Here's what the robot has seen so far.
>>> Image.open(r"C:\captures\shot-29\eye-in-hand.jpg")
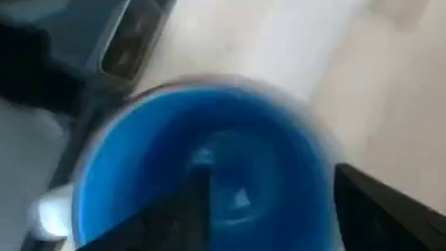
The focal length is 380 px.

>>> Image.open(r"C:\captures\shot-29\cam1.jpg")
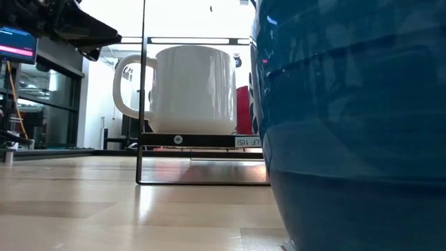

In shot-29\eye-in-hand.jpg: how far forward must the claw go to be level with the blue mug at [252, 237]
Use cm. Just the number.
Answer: 6.4
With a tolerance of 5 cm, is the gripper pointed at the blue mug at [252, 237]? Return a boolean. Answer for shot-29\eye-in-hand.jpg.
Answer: False
